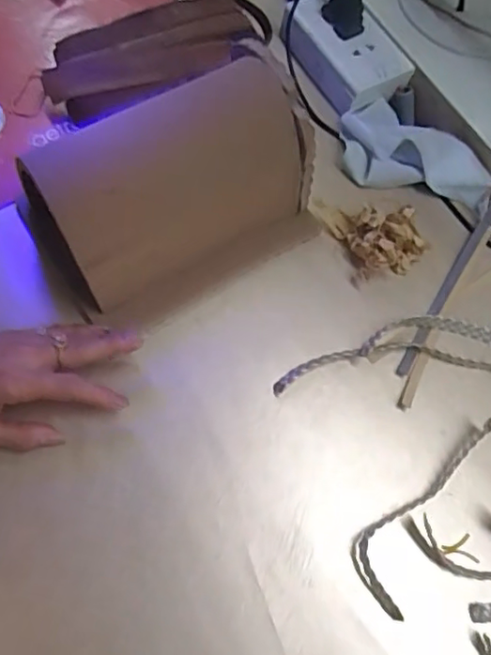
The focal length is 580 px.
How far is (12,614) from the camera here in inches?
14.64

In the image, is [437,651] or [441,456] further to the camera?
[441,456]

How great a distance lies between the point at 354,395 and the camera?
452mm

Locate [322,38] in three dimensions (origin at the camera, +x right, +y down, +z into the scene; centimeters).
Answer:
(7.2, -27.2, 54.4)

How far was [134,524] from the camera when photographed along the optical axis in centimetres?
40.2

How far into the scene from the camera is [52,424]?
41.3 cm

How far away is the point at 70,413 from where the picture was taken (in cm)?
42.0

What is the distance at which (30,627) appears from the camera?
37.1cm

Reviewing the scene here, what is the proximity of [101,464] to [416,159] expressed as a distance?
1.211 feet

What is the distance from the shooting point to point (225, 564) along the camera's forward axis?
15.61 inches

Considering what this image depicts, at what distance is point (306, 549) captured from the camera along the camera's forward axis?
1.335ft

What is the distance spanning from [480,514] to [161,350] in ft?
0.871

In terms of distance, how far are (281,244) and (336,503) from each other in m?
0.214

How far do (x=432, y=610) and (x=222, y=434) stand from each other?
0.187m

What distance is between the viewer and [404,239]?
1.549ft

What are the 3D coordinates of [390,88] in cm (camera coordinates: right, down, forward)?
(13.3, -22.1, 53.8)

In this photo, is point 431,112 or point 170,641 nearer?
point 170,641

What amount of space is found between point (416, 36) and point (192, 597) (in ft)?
1.735

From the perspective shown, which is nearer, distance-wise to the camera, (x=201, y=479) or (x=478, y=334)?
(x=201, y=479)

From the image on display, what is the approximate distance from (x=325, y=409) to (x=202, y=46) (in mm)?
342

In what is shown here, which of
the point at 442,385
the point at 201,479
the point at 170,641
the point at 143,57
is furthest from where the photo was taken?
the point at 143,57

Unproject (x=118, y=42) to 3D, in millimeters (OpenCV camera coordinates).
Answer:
(-116, -259, 517)

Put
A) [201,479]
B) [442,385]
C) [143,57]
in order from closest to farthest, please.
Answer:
1. [201,479]
2. [442,385]
3. [143,57]
